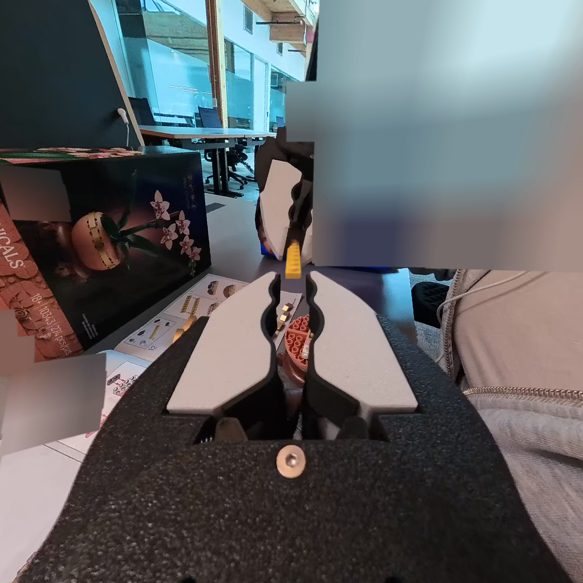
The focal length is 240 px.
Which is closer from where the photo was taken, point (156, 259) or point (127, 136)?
point (156, 259)

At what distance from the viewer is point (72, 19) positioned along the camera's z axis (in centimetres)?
31.5

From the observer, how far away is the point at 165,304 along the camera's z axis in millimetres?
359

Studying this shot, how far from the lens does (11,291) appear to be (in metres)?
0.206

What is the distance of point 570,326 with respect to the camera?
0.465 feet

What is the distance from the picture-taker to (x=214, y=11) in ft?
10.970

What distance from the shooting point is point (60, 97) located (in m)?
0.307

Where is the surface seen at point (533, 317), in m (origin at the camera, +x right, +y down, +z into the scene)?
(0.159, 0.017, 0.161)

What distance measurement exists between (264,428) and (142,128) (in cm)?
283.8

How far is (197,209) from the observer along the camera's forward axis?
1.263 feet

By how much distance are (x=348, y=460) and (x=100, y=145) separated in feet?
1.595

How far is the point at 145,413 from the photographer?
6.3 centimetres

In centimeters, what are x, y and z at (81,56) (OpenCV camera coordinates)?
(-28.1, -31.4, 32.7)

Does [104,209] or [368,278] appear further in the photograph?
[368,278]

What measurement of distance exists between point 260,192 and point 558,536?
0.838 feet

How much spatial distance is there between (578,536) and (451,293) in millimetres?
189

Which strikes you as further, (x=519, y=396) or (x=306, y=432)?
(x=306, y=432)
